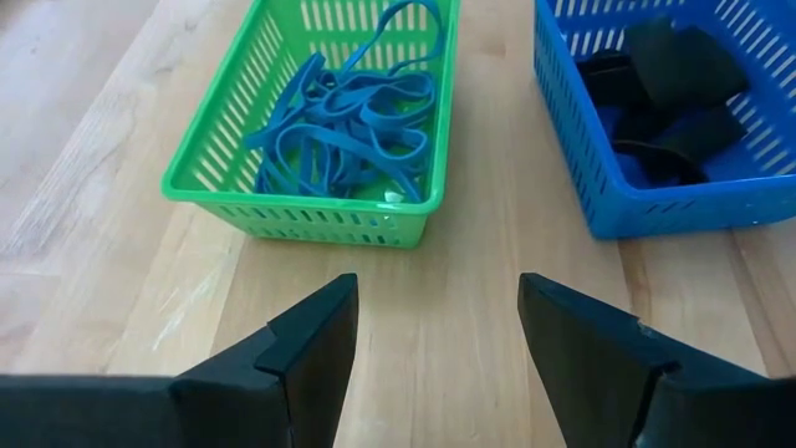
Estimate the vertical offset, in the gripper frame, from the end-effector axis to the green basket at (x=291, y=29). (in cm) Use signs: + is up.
8.5
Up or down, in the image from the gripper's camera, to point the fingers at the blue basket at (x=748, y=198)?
up
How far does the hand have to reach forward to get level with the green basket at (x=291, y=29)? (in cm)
17.1
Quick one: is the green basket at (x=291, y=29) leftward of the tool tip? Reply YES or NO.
YES.
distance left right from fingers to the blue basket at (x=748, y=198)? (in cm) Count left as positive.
-11.9
